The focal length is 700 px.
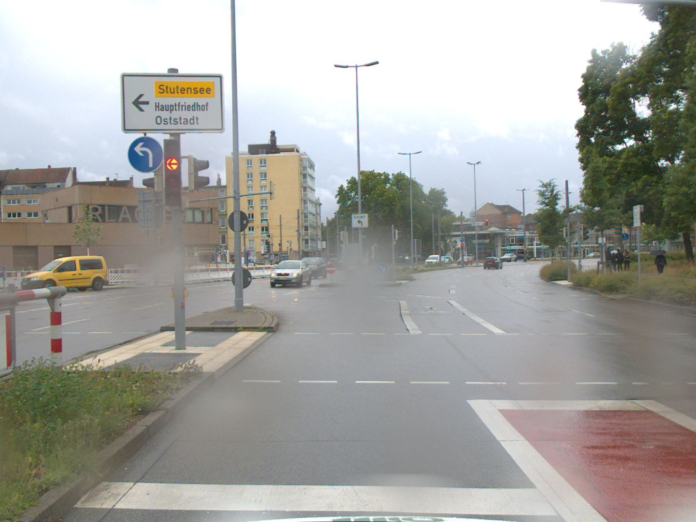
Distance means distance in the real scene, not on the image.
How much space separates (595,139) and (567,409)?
151 ft

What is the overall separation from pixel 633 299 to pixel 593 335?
40.5 feet

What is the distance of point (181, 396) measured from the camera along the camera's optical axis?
7.32 metres

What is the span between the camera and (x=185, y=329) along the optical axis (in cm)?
1507

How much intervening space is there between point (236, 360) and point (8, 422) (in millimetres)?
4917

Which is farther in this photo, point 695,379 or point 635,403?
point 695,379

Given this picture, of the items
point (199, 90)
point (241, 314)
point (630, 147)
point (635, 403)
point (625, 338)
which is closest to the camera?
point (635, 403)

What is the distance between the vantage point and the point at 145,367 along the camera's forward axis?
31.9 ft

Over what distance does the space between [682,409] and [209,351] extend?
23.9 feet

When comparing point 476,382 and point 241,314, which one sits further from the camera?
point 241,314

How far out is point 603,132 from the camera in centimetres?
5111

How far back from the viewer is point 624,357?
36.1ft

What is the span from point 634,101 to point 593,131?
3.92m

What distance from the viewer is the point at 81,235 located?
1964 inches

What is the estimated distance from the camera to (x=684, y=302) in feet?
71.1

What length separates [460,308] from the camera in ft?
72.8

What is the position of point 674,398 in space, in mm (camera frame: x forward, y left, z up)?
(7806, -3630, -1461)

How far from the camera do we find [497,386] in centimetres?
869

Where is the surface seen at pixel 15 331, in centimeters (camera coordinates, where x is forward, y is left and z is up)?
(723, 342, -69)

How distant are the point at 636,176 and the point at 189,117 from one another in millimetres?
40432

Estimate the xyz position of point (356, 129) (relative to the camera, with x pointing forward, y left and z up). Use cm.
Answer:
(4043, -50, 721)

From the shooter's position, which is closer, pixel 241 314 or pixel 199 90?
pixel 199 90

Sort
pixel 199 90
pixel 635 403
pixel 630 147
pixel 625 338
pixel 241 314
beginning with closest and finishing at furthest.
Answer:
pixel 635 403 → pixel 199 90 → pixel 625 338 → pixel 241 314 → pixel 630 147
